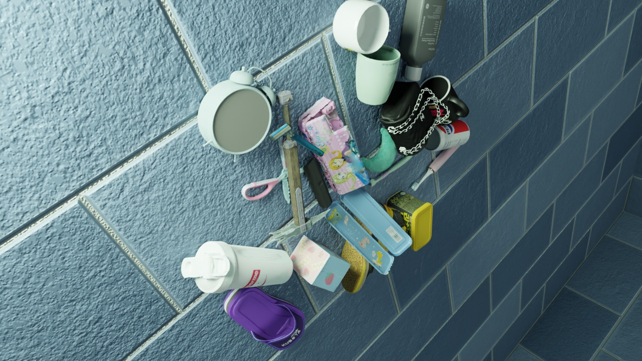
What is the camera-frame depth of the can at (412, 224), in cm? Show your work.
Edges: (396, 191), (429, 241)
Real size parallel to the image plane ≈ 15.7 cm
Size in pixels = √((429 − 396)² + (241 − 191)²) = 60 px
Focal length ≈ 460 px
Depth = focal length × real size / size in pixels = 460 × 15.7 / 60 = 120.4 cm
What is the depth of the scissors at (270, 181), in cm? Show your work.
Edges: (279, 139), (246, 199)
Real size parallel to the image plane ≈ 13.6 cm
Size in pixels = √((279 − 246)² + (199 − 139)²) = 68 px
Depth = focal length × real size / size in pixels = 460 × 13.6 / 68 = 92.0 cm
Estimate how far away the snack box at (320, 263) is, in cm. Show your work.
Edges: (293, 250), (341, 280)
Real size parallel to the image plane ≈ 12.9 cm
Size in pixels = √((341 − 293)² + (280 − 250)²) = 57 px
Depth = focal length × real size / size in pixels = 460 × 12.9 / 57 = 104.1 cm
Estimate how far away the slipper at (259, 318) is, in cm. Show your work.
Edges: (225, 299), (301, 335)
Real size parallel to the image plane ≈ 18.9 cm
Size in pixels = √((301 − 225)² + (335 − 299)²) = 84 px
Depth = focal length × real size / size in pixels = 460 × 18.9 / 84 = 103.5 cm
